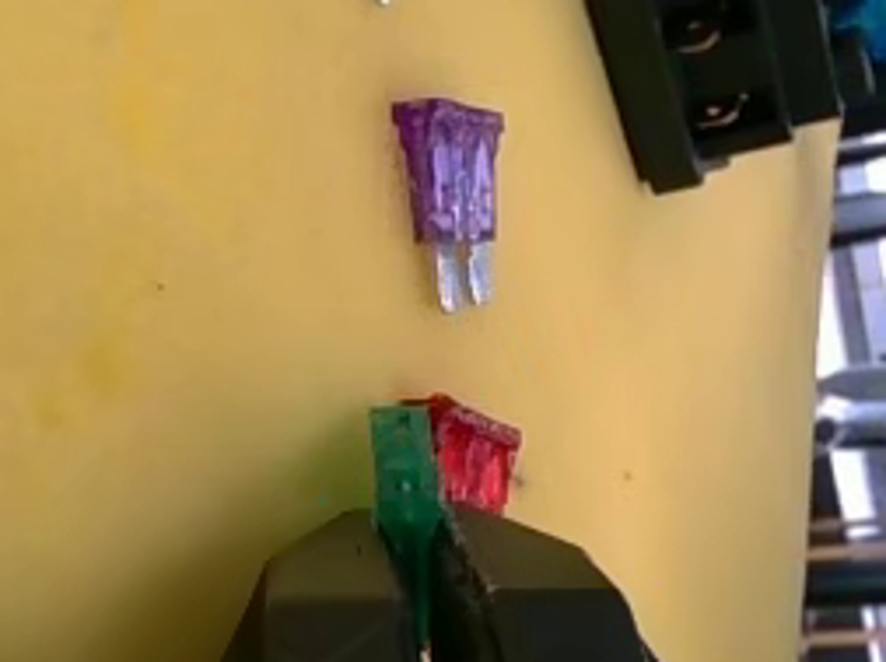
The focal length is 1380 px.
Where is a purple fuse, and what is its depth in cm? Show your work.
Location: (453, 141)
Edges: (448, 99), (448, 309)
Apparent size = 309 - 99 = 210 px
Actual size ≈ 1.9 cm
Depth = focal length * actual size / apparent size = 1380 * 1.9 / 210 = 12.5 cm
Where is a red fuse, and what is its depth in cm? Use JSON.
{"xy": [474, 450], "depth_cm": 12.2}
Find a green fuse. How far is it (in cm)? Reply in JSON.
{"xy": [404, 467], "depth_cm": 10.3}
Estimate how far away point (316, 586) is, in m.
0.084
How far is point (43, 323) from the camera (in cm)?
7.7
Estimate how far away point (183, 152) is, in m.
0.091
